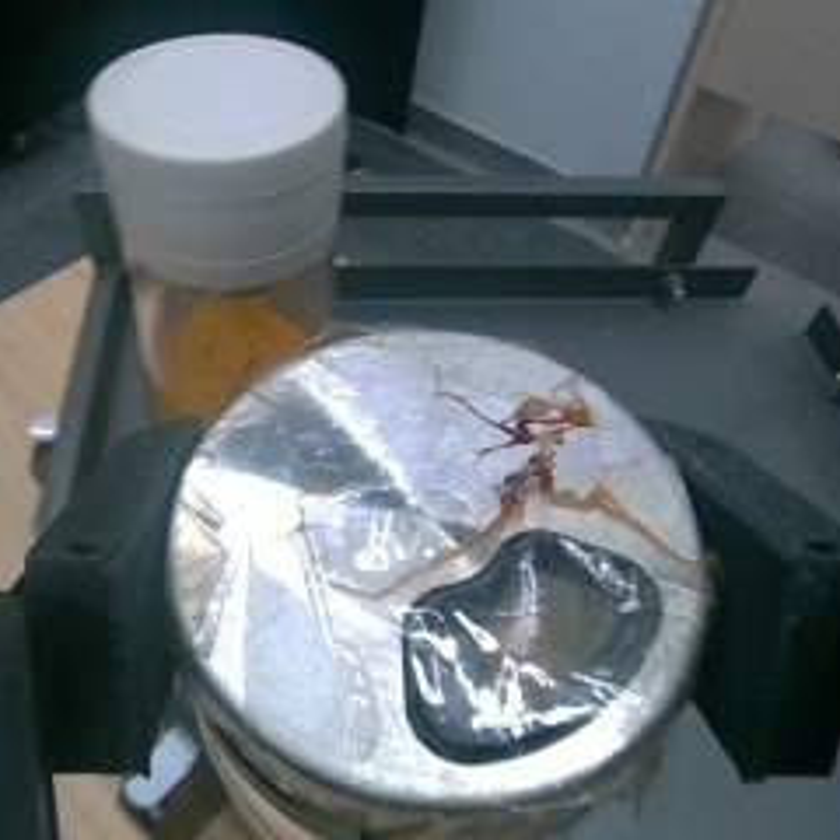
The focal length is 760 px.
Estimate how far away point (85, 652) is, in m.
0.071
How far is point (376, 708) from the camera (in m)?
0.068
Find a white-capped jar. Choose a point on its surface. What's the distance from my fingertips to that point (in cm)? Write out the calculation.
Where the fingertips would meet: pixel (405, 465), depth ~ 11.2 cm
White-capped jar: pixel (215, 106), depth ~ 15.5 cm
Ahead = object depth - fingertip depth = 15.5 - 11.2 = 4.3 cm
Right of the fingertips ~ -3.5 cm
Down from the fingertips ~ -7.1 cm
Distance = sqrt(ahead**2 + right**2 + down**2) = sqrt(4.3**2 + (-3.5)**2 + (-7.1)**2) = 9.0 cm
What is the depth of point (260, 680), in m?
0.070
